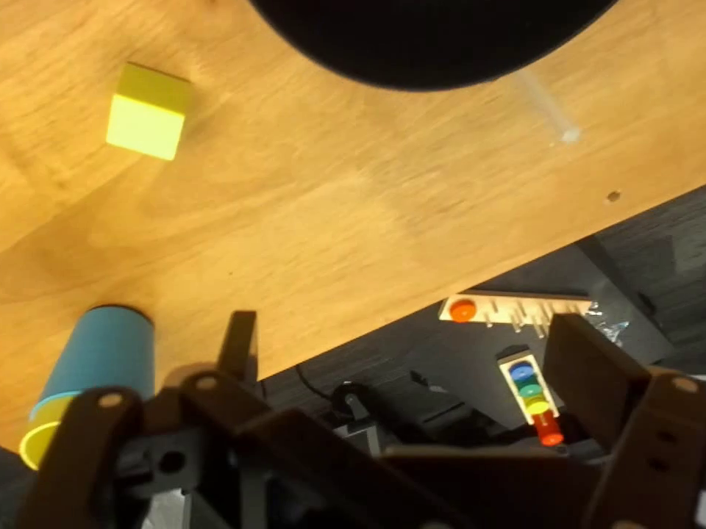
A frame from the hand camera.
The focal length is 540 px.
sensor-to-yellow block located at (151, 98) distance: 11 inches
